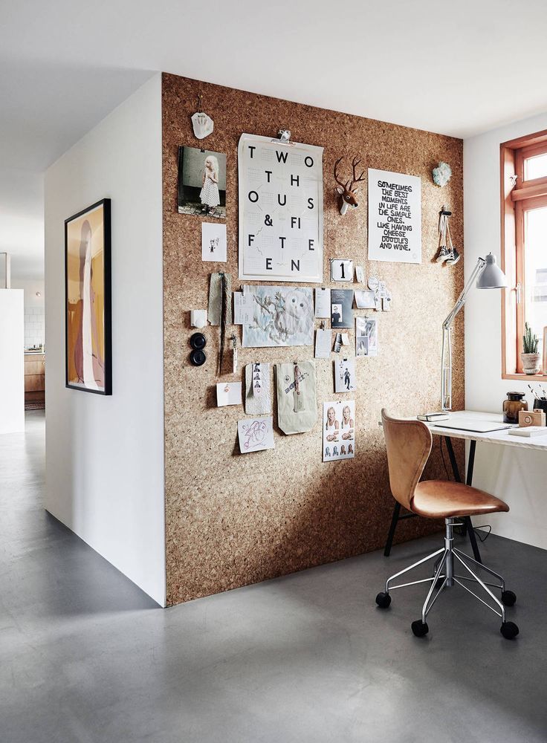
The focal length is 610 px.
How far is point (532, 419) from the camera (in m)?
3.23
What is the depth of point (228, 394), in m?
3.08
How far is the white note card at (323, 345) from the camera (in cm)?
341.8
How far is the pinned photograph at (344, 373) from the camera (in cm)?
352.0
